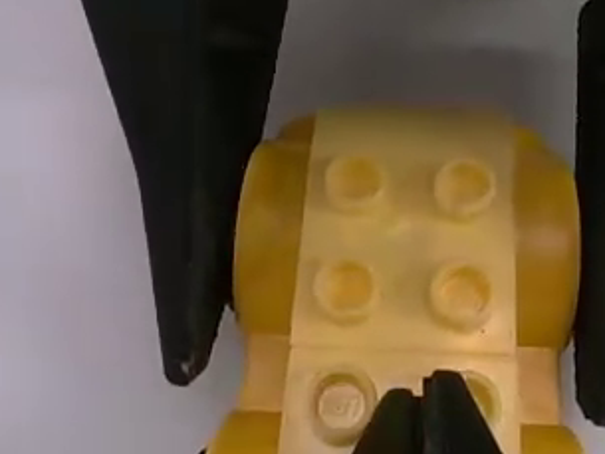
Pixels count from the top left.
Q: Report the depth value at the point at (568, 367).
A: 13.9 centimeters
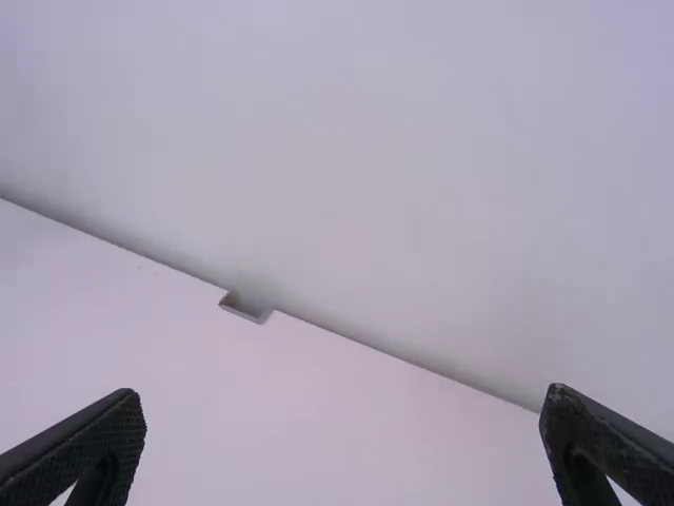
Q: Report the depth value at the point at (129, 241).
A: 59.7 centimeters
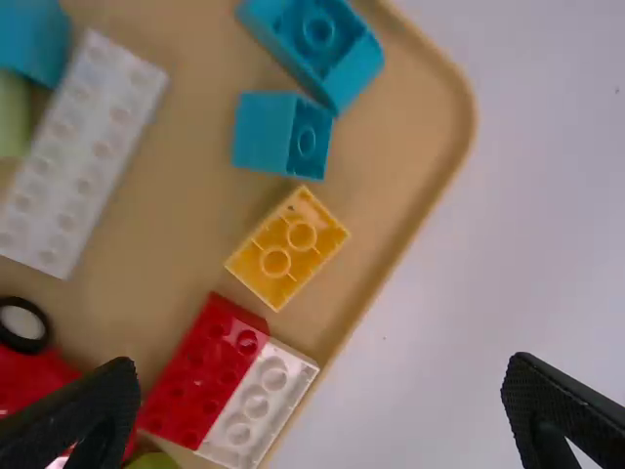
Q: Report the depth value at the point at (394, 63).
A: 18.4 centimeters
